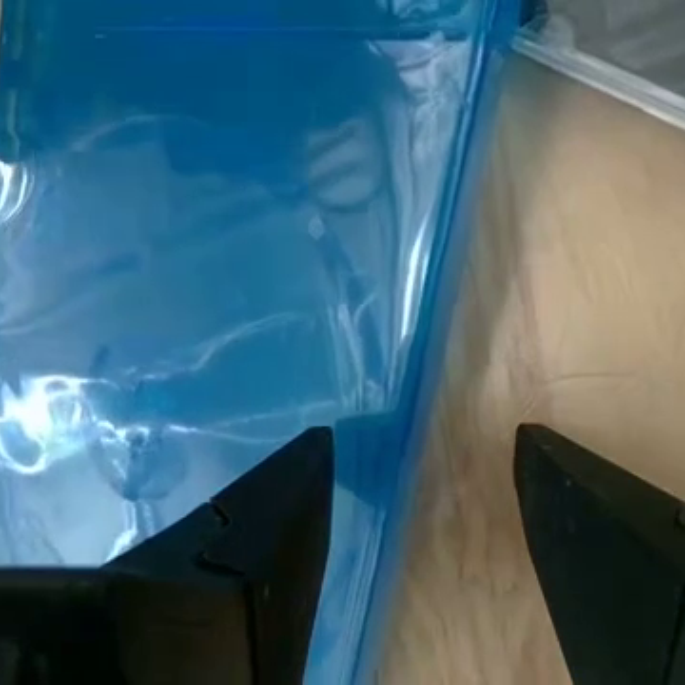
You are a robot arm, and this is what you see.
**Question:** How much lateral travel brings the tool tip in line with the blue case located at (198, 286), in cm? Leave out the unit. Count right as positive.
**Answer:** -5.0

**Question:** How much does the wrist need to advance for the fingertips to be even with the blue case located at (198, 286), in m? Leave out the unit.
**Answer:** 0.039

